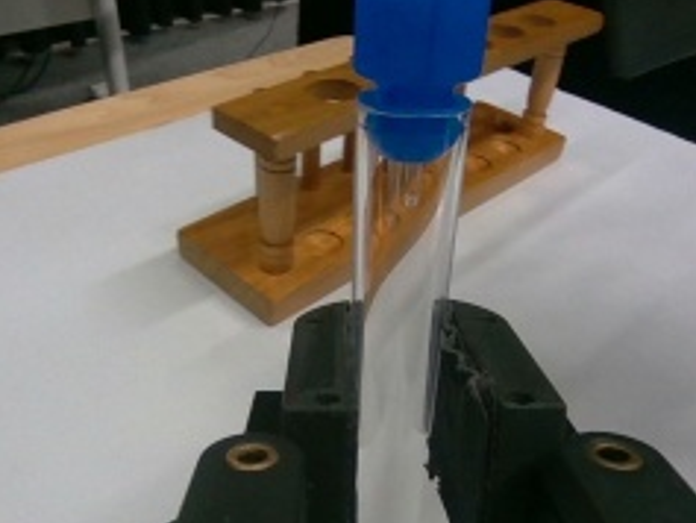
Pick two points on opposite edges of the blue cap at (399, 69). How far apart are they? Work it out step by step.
Actual span ≈ 1.2 cm
Opposite edges: (356, 68), (479, 73)
Apparent span = √((479 - 356)² + (73 - 68)²) = 123 px
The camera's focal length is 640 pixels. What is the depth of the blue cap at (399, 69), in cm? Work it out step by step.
Depth = focal length · actual span / apparent span = 640 · 1.2 / 123 = 6.2 cm
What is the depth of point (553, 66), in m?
0.36
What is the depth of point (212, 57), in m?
2.12
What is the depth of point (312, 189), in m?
0.33
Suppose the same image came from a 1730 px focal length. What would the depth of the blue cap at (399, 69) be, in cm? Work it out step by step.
Depth = focal length · actual span / apparent span = 1730 · 1.2 / 123 = 16.9 cm
